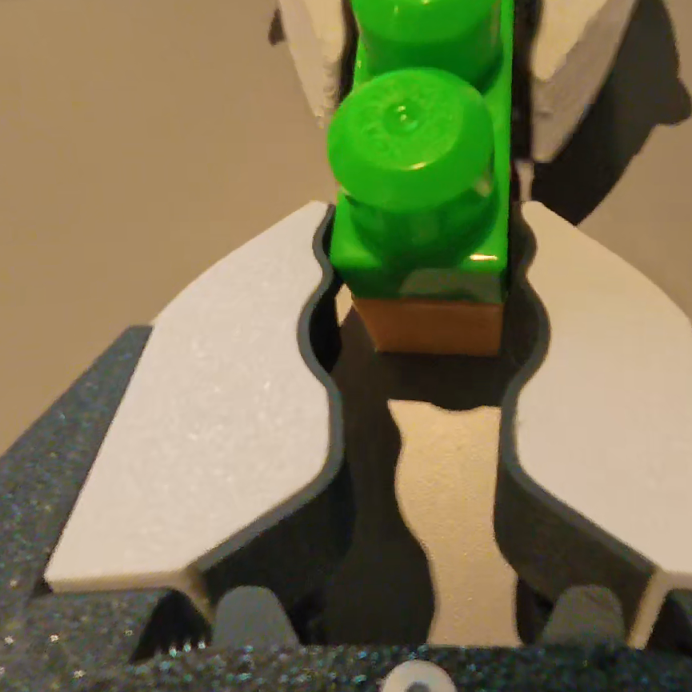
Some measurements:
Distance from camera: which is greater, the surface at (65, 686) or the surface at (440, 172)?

the surface at (440, 172)

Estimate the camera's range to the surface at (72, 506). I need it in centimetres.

7.4 cm

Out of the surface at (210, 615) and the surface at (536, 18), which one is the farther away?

the surface at (536, 18)

